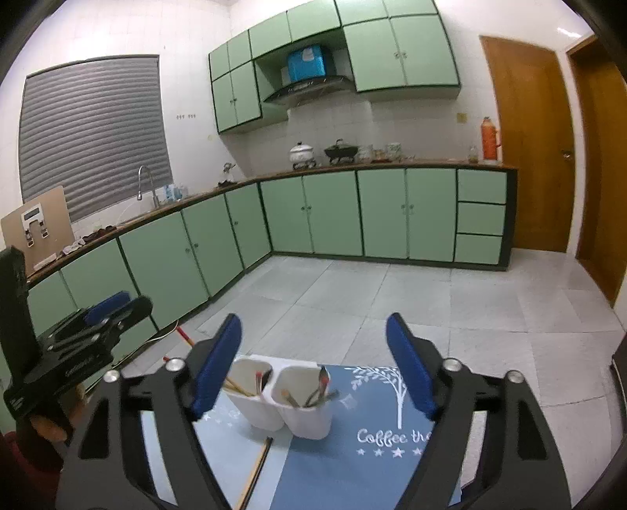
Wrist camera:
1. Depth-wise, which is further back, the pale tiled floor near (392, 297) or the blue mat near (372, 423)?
the pale tiled floor
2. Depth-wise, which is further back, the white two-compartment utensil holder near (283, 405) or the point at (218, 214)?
the point at (218, 214)
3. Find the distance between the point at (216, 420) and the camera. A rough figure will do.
34 cm
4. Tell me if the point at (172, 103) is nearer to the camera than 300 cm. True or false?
true
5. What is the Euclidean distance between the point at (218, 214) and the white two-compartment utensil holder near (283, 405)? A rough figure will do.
172 cm
